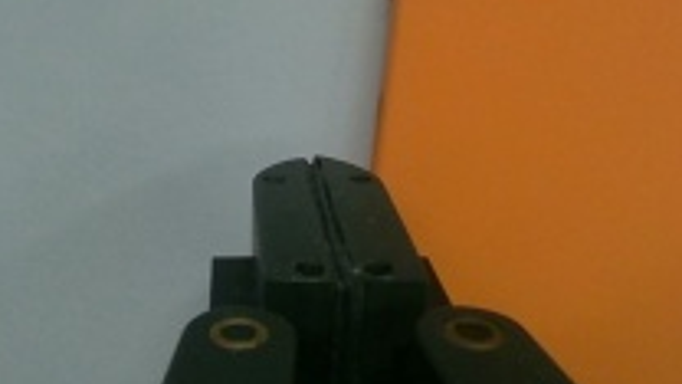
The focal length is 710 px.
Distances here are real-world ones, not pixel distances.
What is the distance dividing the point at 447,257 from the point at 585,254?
0.02 meters

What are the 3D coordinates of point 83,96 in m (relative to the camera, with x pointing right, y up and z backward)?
(-0.048, 0.018, -0.128)

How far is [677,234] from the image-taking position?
10.6cm

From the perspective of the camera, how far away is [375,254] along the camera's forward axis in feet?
0.25

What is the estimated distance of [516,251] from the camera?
0.10 m

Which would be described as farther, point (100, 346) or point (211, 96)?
point (211, 96)

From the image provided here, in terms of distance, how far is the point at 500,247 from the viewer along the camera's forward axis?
10.1 cm

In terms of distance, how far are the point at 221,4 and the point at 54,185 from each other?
49 mm

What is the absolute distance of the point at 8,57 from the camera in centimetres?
12.9

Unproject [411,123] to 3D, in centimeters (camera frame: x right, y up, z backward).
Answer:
(1.0, 1.0, -10.7)

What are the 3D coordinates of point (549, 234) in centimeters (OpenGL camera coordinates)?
(2.8, -0.6, -10.3)

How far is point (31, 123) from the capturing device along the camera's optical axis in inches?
4.91

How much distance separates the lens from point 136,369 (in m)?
0.11

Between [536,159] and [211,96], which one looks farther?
[211,96]

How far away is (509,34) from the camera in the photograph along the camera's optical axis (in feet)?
0.39

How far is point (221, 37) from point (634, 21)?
72 mm

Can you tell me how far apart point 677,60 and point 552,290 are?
1.78 inches

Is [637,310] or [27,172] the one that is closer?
[637,310]

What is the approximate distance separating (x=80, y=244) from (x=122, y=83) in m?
0.03

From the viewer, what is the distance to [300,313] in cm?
7.2

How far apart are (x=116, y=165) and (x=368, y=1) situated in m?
0.06
